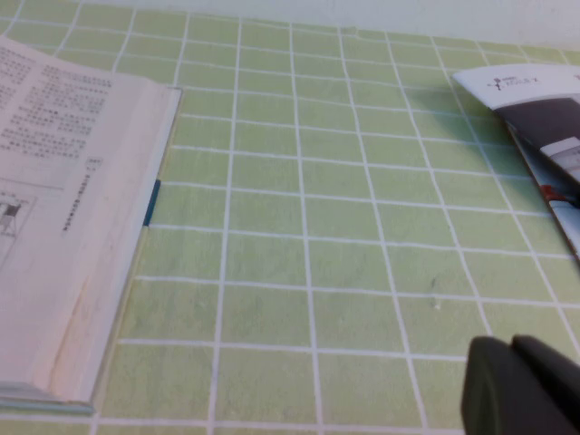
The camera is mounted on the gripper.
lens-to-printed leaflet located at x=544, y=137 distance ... 430 mm.
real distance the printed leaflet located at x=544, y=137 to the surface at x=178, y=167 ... 280 mm.
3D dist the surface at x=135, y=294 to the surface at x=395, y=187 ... 205 mm.
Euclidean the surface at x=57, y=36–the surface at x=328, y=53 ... 245 mm.
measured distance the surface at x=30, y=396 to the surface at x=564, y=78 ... 496 mm.
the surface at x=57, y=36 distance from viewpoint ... 476 mm.
